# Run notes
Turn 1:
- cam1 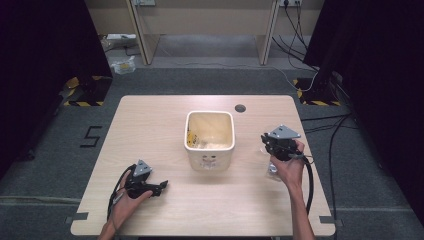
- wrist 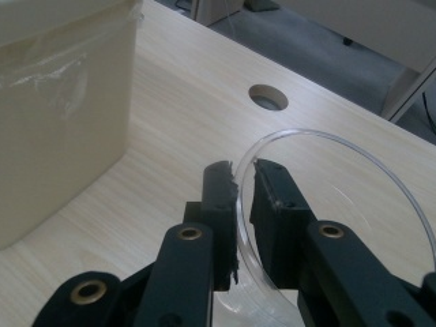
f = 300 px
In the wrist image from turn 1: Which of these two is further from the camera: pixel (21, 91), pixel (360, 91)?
Pixel (360, 91).
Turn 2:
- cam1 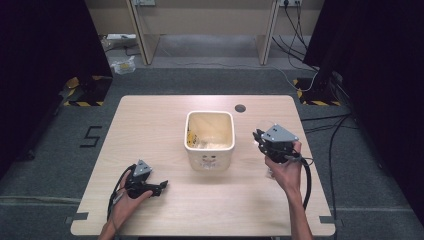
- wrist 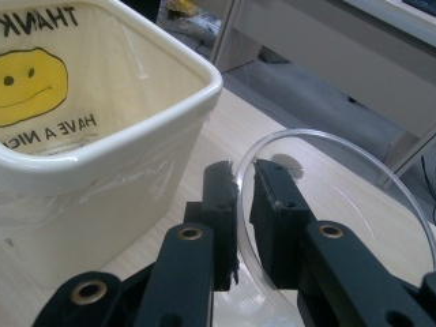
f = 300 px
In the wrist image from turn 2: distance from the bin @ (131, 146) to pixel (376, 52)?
1.468 m.
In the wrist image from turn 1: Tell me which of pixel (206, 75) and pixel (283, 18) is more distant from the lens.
Pixel (283, 18).
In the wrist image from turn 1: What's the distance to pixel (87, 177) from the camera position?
0.216 m.
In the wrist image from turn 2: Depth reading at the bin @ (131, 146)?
0.147 m.
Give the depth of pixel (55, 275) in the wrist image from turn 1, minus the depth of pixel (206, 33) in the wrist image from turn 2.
-1.847 m.
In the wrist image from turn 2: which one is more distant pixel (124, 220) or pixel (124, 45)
Pixel (124, 45).
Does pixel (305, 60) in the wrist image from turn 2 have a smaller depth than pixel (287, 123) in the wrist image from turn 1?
No.
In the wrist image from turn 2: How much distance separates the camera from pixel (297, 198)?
0.080 m.
